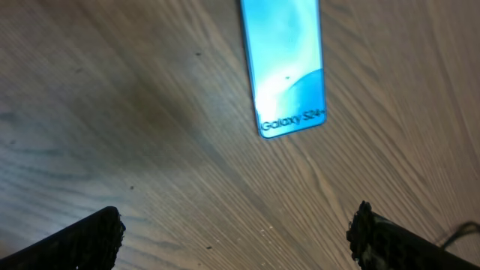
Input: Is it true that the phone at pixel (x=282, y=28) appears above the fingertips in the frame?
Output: yes
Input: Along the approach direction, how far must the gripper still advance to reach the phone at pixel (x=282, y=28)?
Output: 16.6 cm
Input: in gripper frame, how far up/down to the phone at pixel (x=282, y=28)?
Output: up 6.2 cm
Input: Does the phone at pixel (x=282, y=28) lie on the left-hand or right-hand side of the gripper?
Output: right
